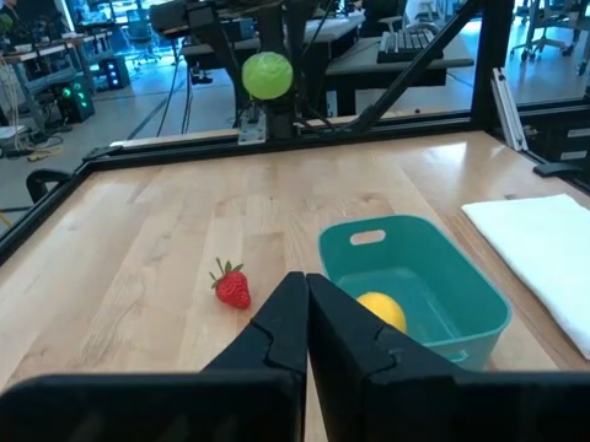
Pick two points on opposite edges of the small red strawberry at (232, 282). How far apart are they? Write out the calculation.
Real size ≈ 3.3 cm
Edges: (212, 287), (245, 280)
Apparent size = √((245 - 212)² + (287 - 280)²) = 34 px
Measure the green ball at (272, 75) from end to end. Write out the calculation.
Real size ≈ 4.5 cm
Edges: (242, 75), (291, 75)
Apparent size = 291 - 242 = 49 px
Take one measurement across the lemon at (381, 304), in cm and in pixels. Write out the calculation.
Real size ≈ 3.6 cm
Edges: (365, 293), (406, 323)
Apparent size = √((406 - 365)² + (323 - 293)²) = 51 px
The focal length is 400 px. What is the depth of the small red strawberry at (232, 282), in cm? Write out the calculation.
Distance from the camera = focal length × real size / apparent size = 400 × 3.3 / 34 = 38.8 cm
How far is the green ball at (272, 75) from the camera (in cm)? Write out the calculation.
Distance from the camera = focal length × real size / apparent size = 400 × 4.5 / 49 = 36.7 cm
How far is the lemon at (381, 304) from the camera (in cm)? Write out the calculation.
Distance from the camera = focal length × real size / apparent size = 400 × 3.6 / 51 = 28.2 cm
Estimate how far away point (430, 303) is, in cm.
34.1
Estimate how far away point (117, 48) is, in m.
4.97
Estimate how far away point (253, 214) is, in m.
0.53
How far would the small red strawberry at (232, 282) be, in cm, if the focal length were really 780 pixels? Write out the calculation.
Distance from the camera = focal length × real size / apparent size = 780 × 3.3 / 34 = 75.7 cm
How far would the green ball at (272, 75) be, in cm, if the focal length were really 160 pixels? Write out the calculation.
Distance from the camera = focal length × real size / apparent size = 160 × 4.5 / 49 = 14.7 cm
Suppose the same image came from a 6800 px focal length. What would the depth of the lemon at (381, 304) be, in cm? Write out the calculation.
Distance from the camera = focal length × real size / apparent size = 6800 × 3.6 / 51 = 480.0 cm
